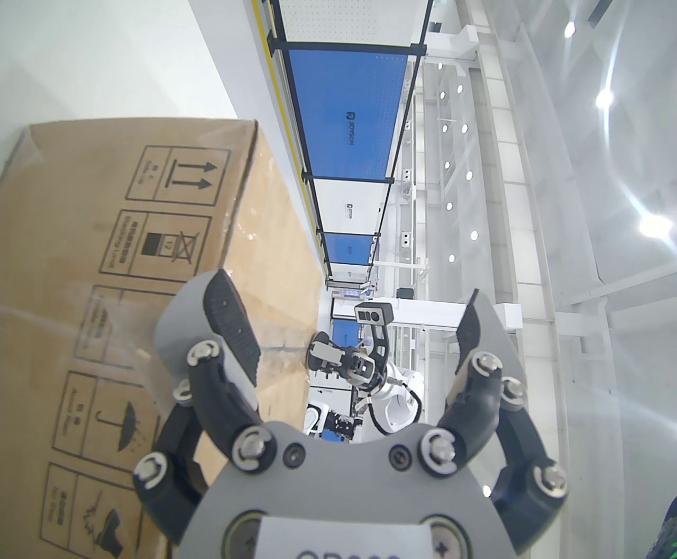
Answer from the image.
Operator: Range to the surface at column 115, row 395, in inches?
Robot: 3.8
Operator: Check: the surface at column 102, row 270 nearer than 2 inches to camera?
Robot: no
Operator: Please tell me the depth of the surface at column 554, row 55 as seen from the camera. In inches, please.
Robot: 161.0
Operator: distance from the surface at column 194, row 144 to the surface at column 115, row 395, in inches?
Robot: 4.8
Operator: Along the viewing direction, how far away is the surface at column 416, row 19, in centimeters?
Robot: 158.6
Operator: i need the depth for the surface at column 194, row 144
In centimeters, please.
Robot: 12.5
